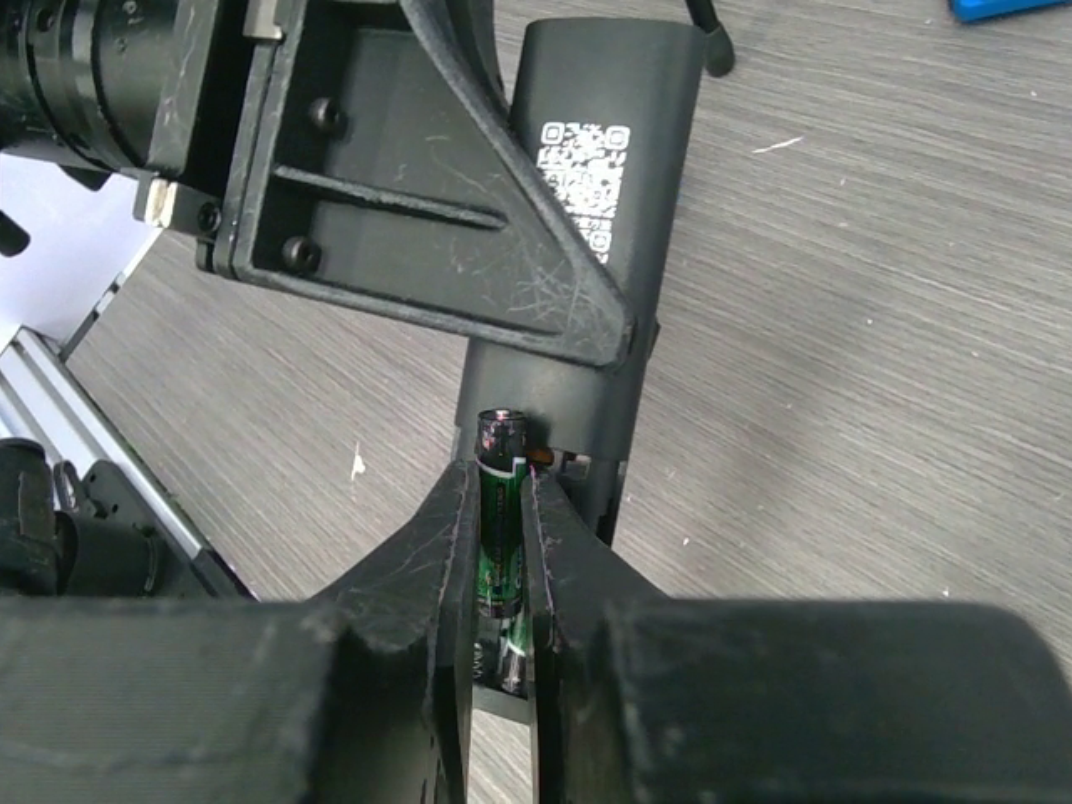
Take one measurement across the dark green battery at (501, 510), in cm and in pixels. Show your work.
Actual size ~ 4.0 cm
Edges: (501, 411), (501, 618)
Size in the image = 618 - 411 = 207 px
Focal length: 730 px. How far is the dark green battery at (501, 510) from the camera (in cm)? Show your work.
Depth = focal length * actual size / size in the image = 730 * 4.0 / 207 = 14.1 cm
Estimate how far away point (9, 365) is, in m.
0.626
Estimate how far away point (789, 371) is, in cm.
33.8
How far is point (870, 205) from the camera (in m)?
0.349
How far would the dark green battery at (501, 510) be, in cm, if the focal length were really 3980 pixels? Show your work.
Depth = focal length * actual size / size in the image = 3980 * 4.0 / 207 = 76.9 cm
